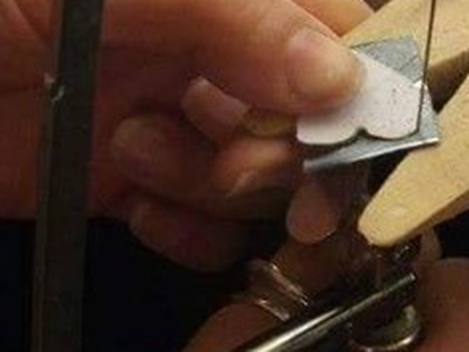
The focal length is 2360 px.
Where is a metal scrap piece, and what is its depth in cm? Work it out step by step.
Position in the image: (369, 143)
Edge pixels: (323, 171), (418, 46)
Size in the image = sqrt((418 - 323)^2 + (171 - 46)^2) = 157 px
Physical size ≈ 3.6 cm
Distance = focal length * physical size / size in the image = 2360 * 3.6 / 157 = 54.1 cm
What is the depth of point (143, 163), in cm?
63.8
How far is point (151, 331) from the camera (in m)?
0.749
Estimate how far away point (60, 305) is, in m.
0.478
